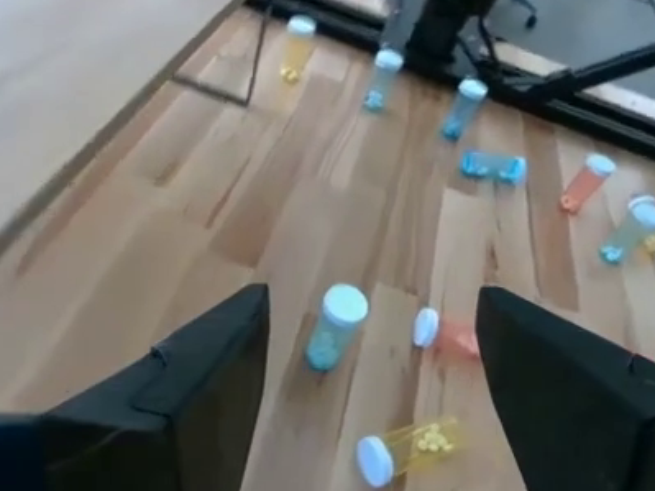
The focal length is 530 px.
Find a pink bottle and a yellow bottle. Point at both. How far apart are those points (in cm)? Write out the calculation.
Pink bottle: at (600, 166), depth ~ 50.1 cm
Yellow bottle: at (301, 25), depth ~ 53.4 cm
Offset across the image ~ 32.0 cm
Depth offset = 53.4 - 50.1 = 3.3 cm
Straight-line distance = sqrt(offset across the image**2 + depth offset**2) = sqrt(32.0**2 + 3.3**2) = 32.2 cm
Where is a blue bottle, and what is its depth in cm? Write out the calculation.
Position in the image: (471, 91)
Edge pixels: (448, 139), (477, 80)
Span in the image = sqrt((477 - 448)**2 + (139 - 80)**2) = 66 px
True span ~ 6.7 cm
Distance from the camera = focal length * true span / span in the image = 530 * 6.7 / 66 = 53.8 cm
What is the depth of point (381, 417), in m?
0.34
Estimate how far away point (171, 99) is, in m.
0.49
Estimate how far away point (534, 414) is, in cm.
8.4
